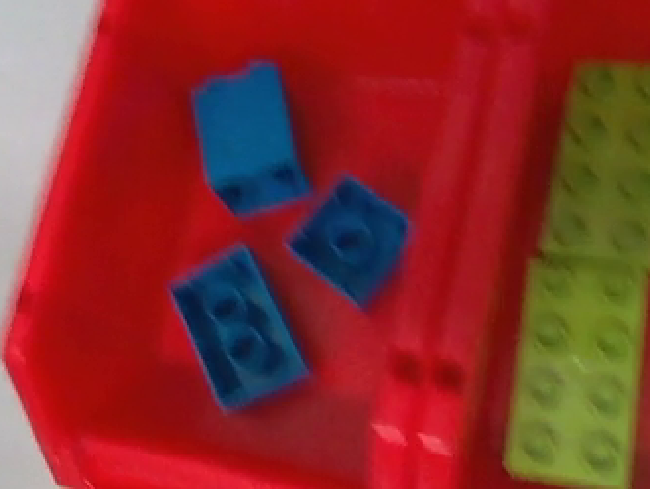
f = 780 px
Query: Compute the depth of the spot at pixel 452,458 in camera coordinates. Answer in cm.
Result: 18.0 cm.
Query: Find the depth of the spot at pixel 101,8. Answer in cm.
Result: 24.3 cm.
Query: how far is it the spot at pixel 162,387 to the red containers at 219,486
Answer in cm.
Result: 6.8 cm.
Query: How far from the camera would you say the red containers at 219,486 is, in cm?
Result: 22.3 cm.
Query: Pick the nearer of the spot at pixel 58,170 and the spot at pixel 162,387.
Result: The spot at pixel 58,170.
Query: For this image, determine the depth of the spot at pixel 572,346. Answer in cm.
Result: 23.4 cm.
